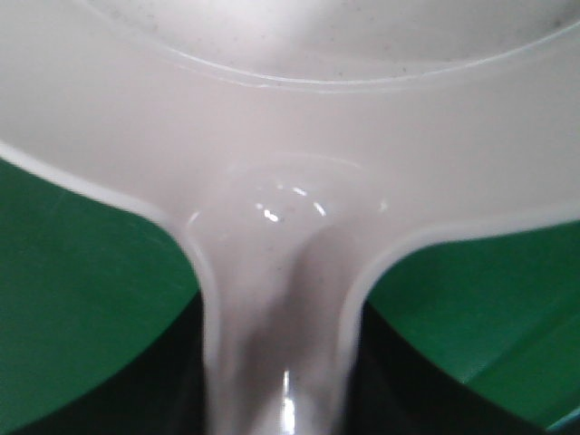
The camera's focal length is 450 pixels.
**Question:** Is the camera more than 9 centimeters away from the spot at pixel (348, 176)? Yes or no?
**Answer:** yes

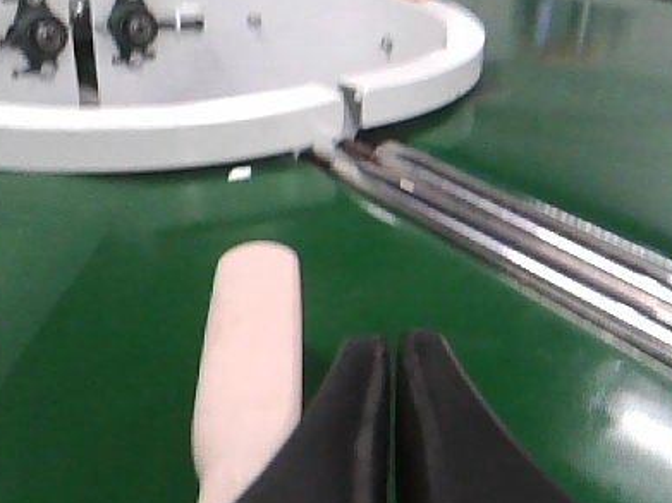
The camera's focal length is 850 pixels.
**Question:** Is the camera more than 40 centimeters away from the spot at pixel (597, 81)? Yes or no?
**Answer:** yes

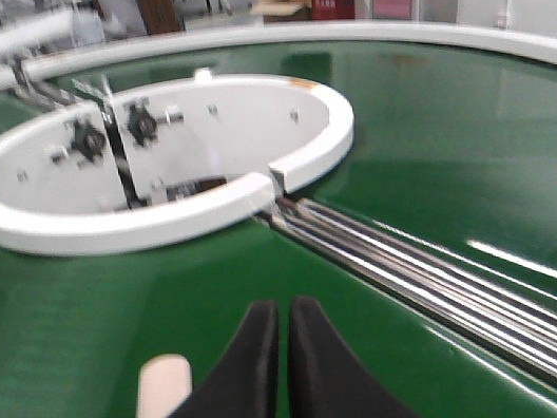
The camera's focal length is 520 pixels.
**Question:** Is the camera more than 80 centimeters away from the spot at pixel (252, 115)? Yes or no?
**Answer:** yes

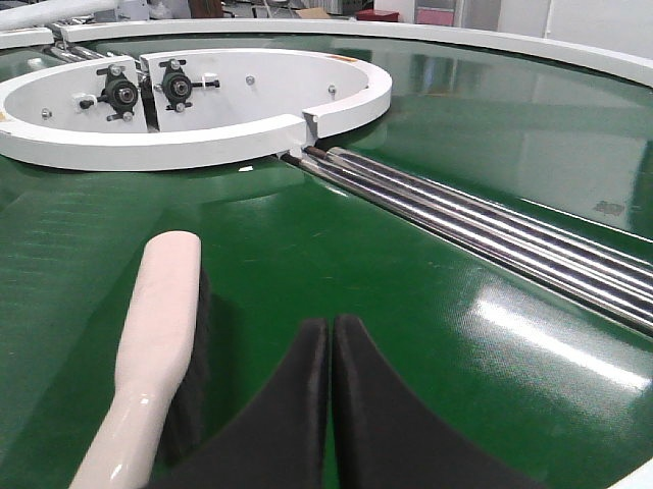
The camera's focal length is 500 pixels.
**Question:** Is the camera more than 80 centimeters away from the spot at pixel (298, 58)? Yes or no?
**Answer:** yes

